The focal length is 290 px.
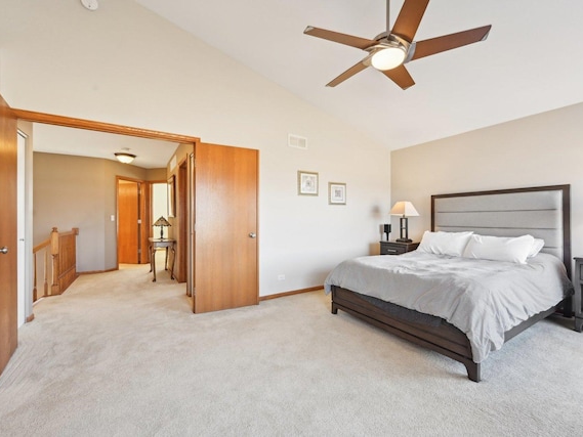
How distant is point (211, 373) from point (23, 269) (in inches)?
103

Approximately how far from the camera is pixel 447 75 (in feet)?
10.5

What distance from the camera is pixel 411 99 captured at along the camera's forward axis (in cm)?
381

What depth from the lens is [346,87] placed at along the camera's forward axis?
3.87m

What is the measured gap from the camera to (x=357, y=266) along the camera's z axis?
316 centimetres

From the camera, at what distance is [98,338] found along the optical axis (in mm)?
2929

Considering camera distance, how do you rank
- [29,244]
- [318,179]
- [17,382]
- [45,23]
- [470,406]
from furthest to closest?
[318,179]
[29,244]
[45,23]
[17,382]
[470,406]

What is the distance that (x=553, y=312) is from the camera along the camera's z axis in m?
3.22

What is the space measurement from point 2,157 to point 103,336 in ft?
5.97

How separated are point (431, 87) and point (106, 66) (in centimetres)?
367

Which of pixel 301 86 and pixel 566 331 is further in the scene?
pixel 301 86

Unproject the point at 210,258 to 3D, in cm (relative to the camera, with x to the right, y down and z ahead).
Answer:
(-101, 50, 369)

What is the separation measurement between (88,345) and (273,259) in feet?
7.41

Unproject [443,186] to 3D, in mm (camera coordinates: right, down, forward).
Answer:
(2486, -520, 4641)

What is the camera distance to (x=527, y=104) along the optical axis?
343cm

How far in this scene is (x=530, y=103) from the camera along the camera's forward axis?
3.40 meters

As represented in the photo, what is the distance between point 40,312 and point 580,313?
611 centimetres

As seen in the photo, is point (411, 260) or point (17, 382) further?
point (411, 260)

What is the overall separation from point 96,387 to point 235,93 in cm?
344

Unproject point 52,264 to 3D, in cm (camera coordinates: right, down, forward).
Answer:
(-362, 70, 453)

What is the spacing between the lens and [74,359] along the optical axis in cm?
251

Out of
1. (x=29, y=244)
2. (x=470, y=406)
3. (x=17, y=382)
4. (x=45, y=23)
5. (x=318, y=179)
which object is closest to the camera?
(x=470, y=406)
